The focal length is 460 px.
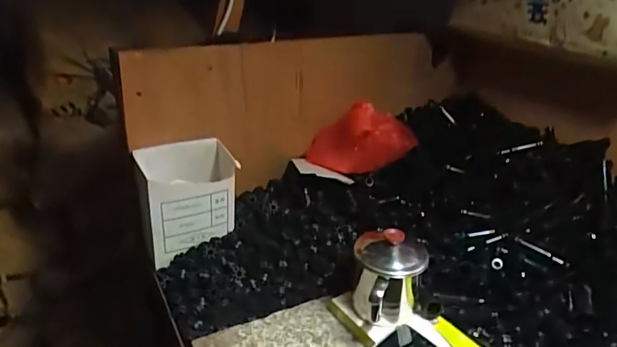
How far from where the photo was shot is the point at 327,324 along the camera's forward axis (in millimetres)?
554

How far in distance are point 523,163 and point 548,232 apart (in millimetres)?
134

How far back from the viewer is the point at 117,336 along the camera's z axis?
1.07 m

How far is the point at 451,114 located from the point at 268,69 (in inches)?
17.03

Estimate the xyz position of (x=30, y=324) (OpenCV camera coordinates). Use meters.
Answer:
(-0.647, 0.352, 1.075)

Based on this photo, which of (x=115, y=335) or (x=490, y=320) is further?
(x=115, y=335)

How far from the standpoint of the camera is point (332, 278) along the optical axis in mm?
599

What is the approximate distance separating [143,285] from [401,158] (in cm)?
64.1

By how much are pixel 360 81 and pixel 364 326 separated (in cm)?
52.7

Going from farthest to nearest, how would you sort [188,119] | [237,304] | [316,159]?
[316,159] > [188,119] > [237,304]

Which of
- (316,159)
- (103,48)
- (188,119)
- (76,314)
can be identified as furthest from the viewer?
(76,314)

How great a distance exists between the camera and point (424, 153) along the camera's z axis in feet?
2.50

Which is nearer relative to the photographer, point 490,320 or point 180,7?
point 490,320

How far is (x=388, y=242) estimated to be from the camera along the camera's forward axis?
0.52m

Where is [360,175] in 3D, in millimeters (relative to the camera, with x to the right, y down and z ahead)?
(84, 3, 746)

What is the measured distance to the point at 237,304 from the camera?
0.59 metres

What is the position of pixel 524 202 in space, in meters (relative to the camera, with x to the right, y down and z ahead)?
(0.303, 0.041, 0.648)

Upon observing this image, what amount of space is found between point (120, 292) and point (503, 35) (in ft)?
3.04

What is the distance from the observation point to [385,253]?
1.655 ft

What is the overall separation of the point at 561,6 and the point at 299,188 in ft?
1.42

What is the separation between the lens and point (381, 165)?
763 mm

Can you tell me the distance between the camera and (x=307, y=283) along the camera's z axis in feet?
1.98

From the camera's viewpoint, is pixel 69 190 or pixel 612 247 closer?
pixel 612 247
